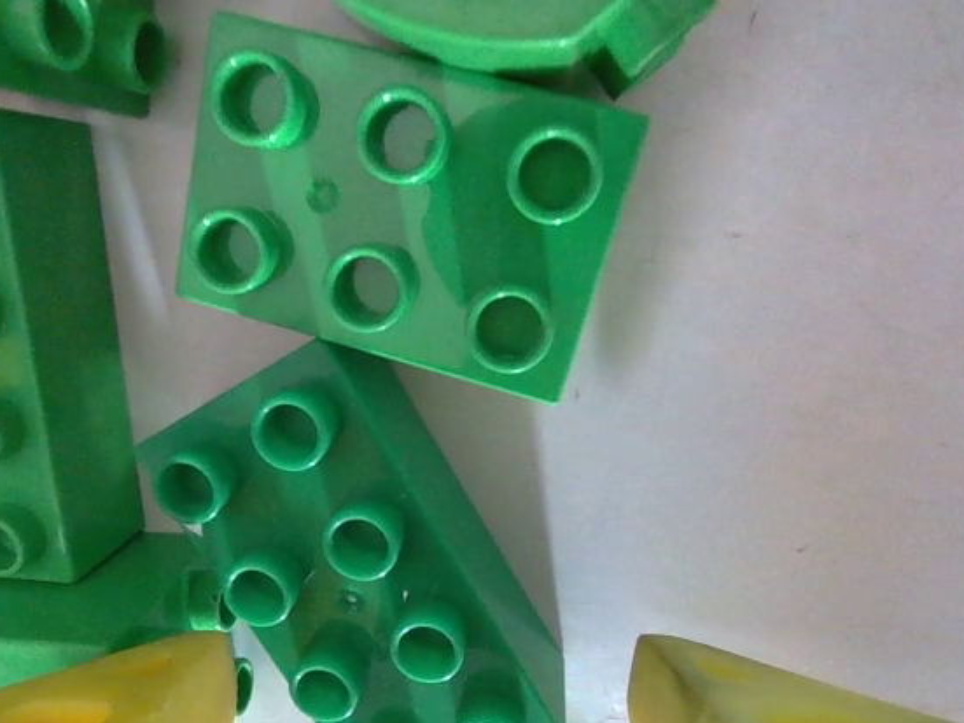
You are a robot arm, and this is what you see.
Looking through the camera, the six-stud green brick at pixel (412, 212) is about seven centimetres away.
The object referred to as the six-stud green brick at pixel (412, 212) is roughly five centimetres long.
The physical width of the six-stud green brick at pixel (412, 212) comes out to three centimetres.
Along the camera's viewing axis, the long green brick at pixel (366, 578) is eight centimetres out.
